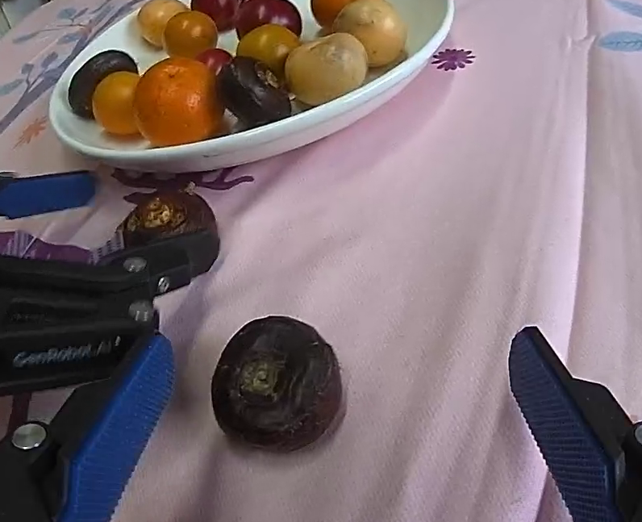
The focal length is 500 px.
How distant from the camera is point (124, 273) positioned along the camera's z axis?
0.144m

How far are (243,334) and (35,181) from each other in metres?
0.132

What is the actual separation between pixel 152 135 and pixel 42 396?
0.131 metres

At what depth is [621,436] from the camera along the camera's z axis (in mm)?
74

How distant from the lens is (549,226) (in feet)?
0.580

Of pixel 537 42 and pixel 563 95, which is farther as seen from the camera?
pixel 537 42

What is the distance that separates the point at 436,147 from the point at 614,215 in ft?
0.287

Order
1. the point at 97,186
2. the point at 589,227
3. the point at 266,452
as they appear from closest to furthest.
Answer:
the point at 266,452
the point at 589,227
the point at 97,186

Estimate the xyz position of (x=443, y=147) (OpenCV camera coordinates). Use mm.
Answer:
(56, -52, 219)

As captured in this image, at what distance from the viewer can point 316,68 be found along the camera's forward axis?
222 mm

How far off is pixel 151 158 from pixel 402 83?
120mm

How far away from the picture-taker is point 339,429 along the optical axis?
0.149 metres

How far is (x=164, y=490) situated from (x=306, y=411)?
6.0 cm

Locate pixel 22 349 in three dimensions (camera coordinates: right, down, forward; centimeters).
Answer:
(-7.6, 2.5, 11.0)

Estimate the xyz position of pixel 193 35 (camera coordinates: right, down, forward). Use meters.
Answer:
(-0.083, -0.142, 0.287)

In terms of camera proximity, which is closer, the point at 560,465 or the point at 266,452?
the point at 560,465

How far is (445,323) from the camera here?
16.4 cm

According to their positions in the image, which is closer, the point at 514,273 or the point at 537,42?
the point at 514,273

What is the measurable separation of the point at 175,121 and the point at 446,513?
0.194 metres

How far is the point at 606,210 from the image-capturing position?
0.173 meters

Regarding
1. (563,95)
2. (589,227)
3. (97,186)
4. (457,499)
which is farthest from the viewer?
(97,186)

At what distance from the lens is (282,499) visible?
0.137 metres

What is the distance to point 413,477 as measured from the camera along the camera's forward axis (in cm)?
13.3
